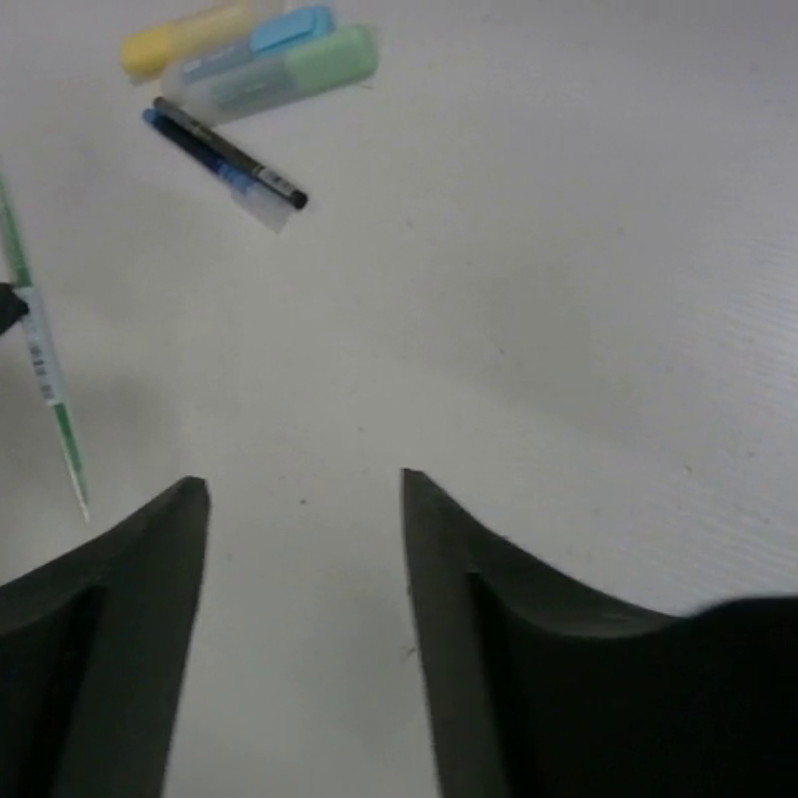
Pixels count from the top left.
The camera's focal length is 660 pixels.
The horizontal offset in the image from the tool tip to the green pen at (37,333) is 110 millimeters left.
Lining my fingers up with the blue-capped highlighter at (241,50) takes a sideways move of 41 millimeters left.
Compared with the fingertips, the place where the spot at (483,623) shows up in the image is lower.
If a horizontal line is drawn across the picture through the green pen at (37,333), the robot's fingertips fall below it.
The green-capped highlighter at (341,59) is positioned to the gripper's right.
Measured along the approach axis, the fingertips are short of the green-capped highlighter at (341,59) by 262 millimeters.
